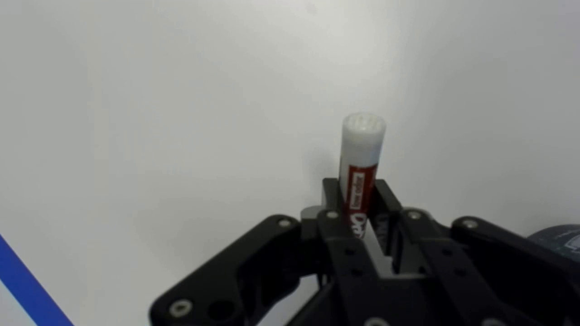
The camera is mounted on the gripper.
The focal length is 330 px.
What's the camera depth reading for the spot at pixel x=53, y=208 (centimeters)? 23 cm
Depth estimate for the spot at pixel x=545, y=158, please. I need it in centimeters. 21 cm
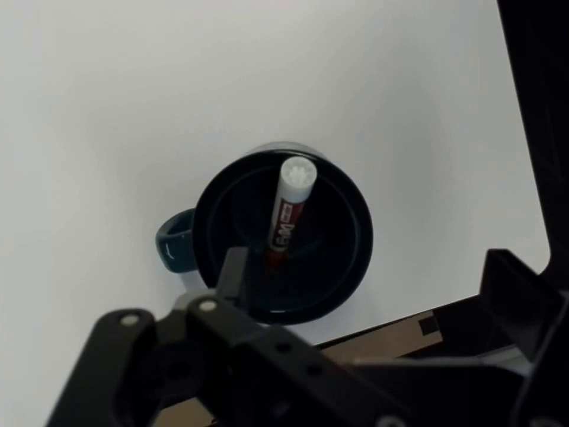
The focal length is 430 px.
What's the camera depth reading for the spot at pixel x=68, y=259 (centimeters)? 34 cm
Depth estimate for the spot at pixel x=175, y=145, please. I need it in centimeters. 32 cm
